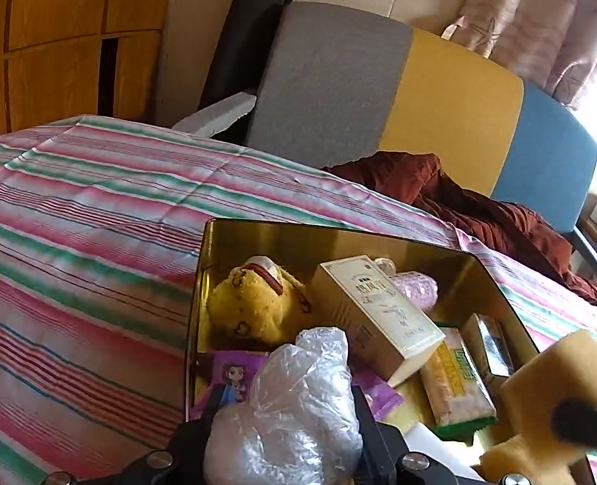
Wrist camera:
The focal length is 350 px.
1. Which of these two is further from the camera: the gold tin at pixel (197, 303), the spot at pixel (230, 59)?
the spot at pixel (230, 59)
2. Estimate depth: the striped cloth at pixel (33, 257). A rough figure will do.
around 26 centimetres
3. How far away does the spot at pixel (338, 460) sit from the point where this was shot? A rough figure will do.
around 8 centimetres
4. Where along the depth axis is the spot at pixel (481, 240), counting from the camera? A rough figure will do.
around 58 centimetres
